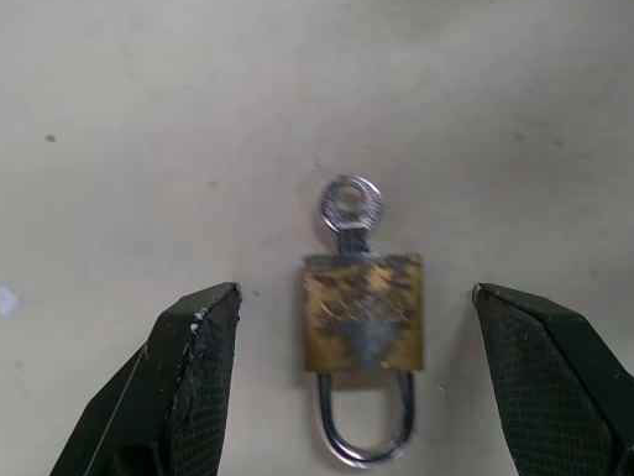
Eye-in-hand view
Tell me the distance from the viewpoint to the point at (x=277, y=150). I need it in cm.

Roughly 10.7 cm

Can you measure the brass padlock at pixel (x=361, y=313) to the point at (x=623, y=64) (cm)?

Roughly 7.6 cm

Kindly provide the distance between the point at (x=347, y=370) and the key at pixel (x=350, y=207). I need it in cm.

Roughly 3.3 cm

Tell me the distance from the viewpoint to the brass padlock at pixel (x=361, y=313). I need it in cm.

Roughly 9.6 cm

